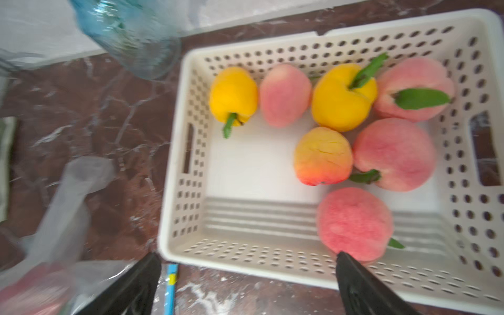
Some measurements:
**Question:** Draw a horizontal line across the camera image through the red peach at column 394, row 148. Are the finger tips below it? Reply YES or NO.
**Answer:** YES

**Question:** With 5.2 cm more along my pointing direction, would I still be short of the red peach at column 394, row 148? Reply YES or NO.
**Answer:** YES

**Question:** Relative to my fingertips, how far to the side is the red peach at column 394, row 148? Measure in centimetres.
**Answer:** right 15.3 cm

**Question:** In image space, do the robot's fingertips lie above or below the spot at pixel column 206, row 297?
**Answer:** above

